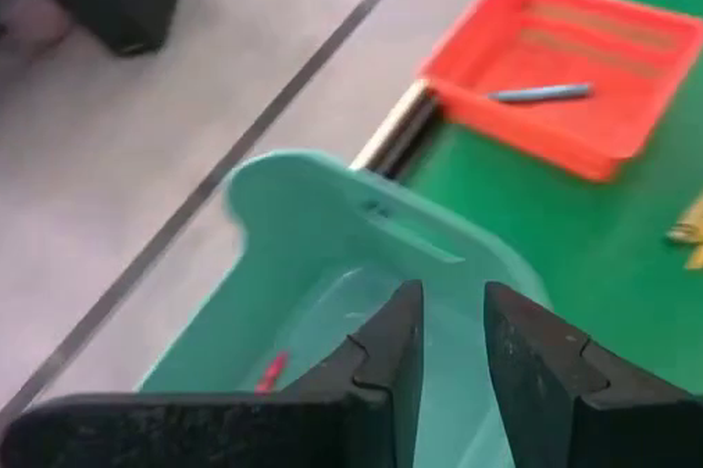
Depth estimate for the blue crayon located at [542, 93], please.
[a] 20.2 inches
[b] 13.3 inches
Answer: b
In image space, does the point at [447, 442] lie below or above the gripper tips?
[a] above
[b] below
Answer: b
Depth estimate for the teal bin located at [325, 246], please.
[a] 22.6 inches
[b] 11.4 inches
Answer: b
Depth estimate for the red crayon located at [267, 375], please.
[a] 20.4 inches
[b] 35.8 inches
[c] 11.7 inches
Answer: c
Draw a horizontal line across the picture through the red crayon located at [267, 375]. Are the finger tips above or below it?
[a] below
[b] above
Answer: b
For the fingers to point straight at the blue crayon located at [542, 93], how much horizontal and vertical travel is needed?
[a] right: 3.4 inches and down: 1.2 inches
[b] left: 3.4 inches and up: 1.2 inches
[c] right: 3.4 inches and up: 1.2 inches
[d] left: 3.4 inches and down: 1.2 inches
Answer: c
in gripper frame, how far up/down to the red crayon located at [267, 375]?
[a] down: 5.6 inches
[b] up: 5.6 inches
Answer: a
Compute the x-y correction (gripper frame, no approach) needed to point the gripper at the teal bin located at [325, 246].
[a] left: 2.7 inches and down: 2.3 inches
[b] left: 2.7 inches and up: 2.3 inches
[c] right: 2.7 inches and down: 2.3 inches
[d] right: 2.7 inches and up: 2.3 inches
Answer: a
